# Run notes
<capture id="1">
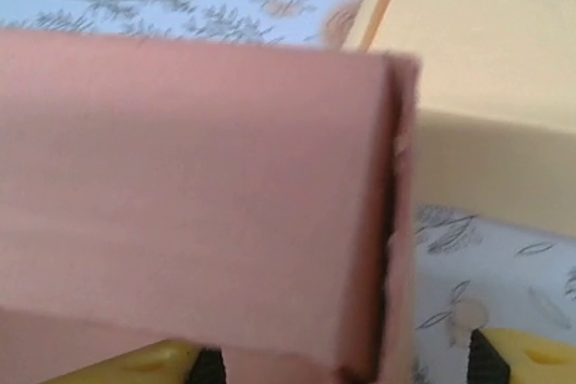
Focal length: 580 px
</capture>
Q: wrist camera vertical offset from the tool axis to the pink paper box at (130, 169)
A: up 1.6 inches
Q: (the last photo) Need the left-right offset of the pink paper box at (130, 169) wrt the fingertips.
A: left 1.0 inches
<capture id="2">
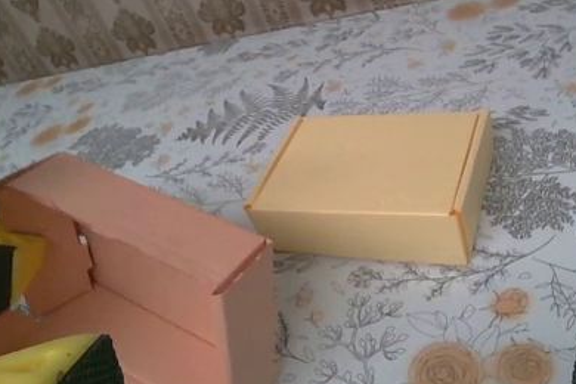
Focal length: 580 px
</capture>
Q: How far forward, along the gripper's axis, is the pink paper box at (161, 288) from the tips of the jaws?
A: roughly 7.5 inches
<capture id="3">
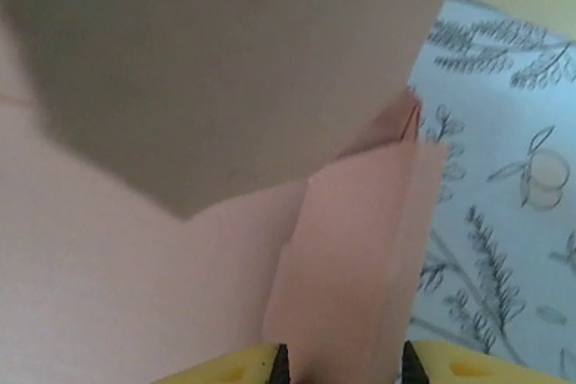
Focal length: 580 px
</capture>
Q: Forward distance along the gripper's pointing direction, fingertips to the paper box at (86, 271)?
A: roughly 1.1 inches
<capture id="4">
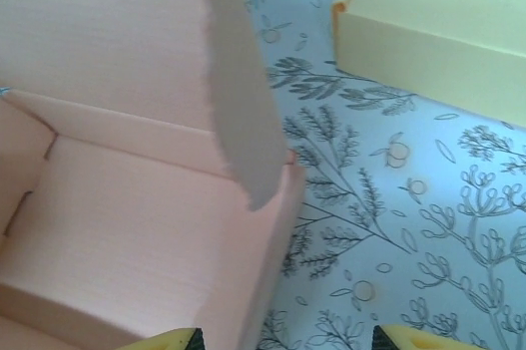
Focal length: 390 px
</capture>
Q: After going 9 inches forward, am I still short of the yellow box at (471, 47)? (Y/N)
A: N
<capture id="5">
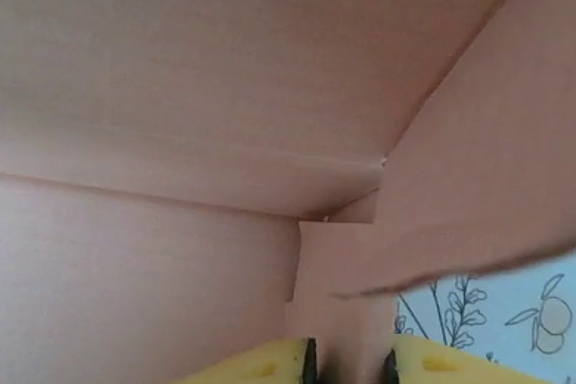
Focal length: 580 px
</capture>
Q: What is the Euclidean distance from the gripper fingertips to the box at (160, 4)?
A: roughly 2.5 inches
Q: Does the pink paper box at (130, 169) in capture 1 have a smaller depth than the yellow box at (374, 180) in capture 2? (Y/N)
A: Y
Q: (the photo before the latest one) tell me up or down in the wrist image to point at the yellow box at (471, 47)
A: up
